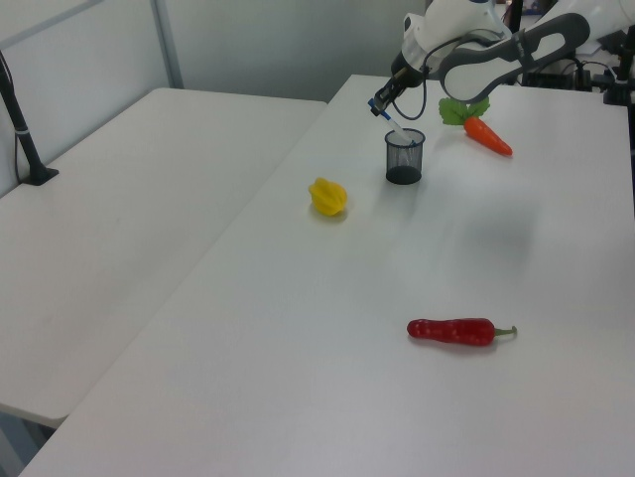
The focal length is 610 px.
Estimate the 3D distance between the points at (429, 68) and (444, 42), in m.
0.070
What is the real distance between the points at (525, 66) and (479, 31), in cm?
13.6
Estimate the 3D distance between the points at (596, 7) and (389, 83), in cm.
42.7
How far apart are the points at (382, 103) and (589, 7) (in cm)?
44.6
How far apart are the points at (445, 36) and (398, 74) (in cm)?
14.3
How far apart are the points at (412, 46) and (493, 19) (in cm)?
15.7
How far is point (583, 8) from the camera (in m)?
0.925
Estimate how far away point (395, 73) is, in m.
1.224
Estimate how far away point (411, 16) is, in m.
1.201
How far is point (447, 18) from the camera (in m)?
1.074
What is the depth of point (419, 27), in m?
1.140
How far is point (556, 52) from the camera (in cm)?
96.5
